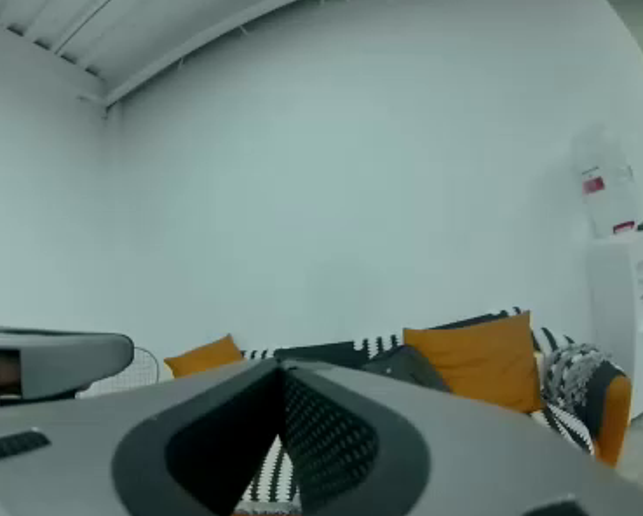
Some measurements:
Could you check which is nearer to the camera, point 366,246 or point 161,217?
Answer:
point 366,246
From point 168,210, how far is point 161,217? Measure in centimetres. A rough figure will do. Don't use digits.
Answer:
eight centimetres
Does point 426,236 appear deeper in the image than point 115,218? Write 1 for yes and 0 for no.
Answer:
0
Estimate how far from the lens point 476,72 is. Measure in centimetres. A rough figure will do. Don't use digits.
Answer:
one hundred sixteen centimetres
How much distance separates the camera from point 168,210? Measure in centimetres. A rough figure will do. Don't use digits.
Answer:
one hundred fifty-four centimetres
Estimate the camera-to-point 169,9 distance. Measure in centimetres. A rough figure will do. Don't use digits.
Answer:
one hundred twelve centimetres
